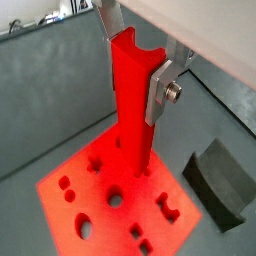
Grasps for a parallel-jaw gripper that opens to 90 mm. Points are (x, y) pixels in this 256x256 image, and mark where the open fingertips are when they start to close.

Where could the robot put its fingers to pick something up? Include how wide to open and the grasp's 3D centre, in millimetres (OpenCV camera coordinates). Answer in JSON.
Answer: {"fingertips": [[210, 219], [212, 182]], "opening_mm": 62, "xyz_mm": [180, 110, 321]}

